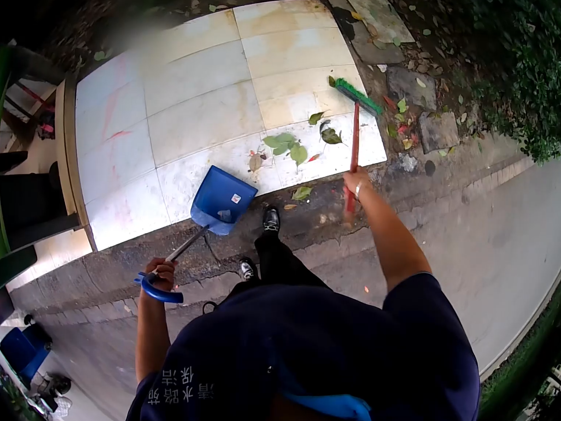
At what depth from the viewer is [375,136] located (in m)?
1.084

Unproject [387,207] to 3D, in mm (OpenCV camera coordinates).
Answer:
(202, -6, 395)

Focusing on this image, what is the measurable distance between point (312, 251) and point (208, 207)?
2.026ft

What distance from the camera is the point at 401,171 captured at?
115.6cm

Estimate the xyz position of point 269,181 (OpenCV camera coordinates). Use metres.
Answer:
(-0.053, -0.137, 1.069)

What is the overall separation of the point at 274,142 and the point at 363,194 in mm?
696

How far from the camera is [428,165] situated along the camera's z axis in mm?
1173

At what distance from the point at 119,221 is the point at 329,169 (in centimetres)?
115.5

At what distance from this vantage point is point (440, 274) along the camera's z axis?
1.475 m

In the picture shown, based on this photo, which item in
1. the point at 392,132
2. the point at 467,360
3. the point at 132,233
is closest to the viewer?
the point at 467,360

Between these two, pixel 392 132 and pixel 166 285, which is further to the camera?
pixel 392 132

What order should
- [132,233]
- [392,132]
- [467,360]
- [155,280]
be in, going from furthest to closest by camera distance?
[392,132] → [132,233] → [155,280] → [467,360]

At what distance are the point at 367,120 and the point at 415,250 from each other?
3.183 feet

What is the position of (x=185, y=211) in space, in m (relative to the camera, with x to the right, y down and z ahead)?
(-0.470, 0.002, 1.046)

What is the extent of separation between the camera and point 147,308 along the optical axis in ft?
1.189

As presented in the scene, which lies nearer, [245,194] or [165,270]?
[165,270]

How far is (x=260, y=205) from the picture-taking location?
1.117 metres

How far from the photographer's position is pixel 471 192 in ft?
4.429

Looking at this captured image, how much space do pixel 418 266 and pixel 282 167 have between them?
0.843m

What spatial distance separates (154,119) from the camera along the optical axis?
3.220ft

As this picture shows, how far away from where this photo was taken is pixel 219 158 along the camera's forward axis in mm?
1043

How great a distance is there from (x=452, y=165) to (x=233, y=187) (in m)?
1.399

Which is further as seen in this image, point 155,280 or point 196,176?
point 196,176
